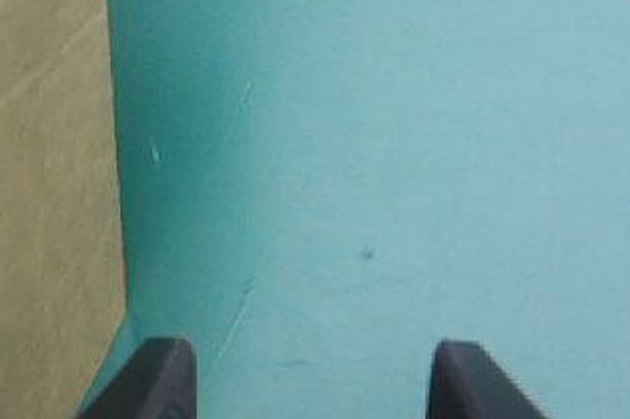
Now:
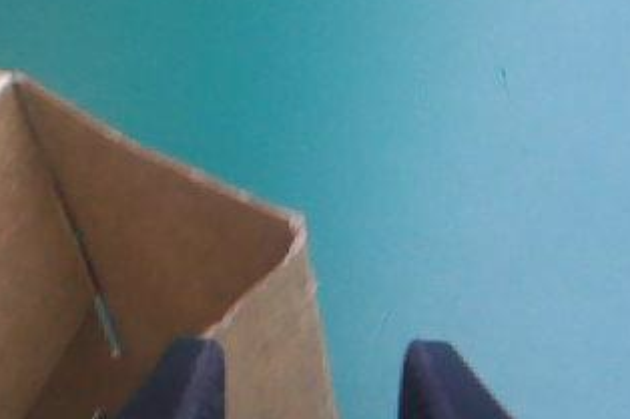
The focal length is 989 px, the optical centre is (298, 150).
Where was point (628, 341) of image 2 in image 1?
[560, 116]
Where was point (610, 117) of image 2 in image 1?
out of view
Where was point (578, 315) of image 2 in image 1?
[498, 88]
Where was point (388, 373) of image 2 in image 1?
[257, 171]
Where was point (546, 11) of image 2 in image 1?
out of view
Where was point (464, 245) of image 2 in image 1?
[354, 9]
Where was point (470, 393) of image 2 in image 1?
on the gripper
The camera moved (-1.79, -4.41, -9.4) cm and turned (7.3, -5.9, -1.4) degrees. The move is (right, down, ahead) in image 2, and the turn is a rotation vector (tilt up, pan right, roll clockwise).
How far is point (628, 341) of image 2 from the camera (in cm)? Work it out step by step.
In image 1: (560, 116)
Lens distortion: small
With the camera's turn undone = (560, 116) rotated by (-7.3, 5.9, 1.4) degrees = (673, 251)
Parallax in y = 251 - 341 = -90 px
Pixels from centre = 251 - 150 = 101 px
Depth = (focal length * move down - pixels from centre * move ahead) / parallax = (989 * (-4.41) - 101 * (-9.4)) / (-90) = (-4361.49 - (-949.4)) / (-90) = -3412.09 / (-90) = 37.9 cm
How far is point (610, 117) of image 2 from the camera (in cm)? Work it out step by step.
In image 1: out of view, so can't triangulate
Depth by eye ~ 43.3 cm
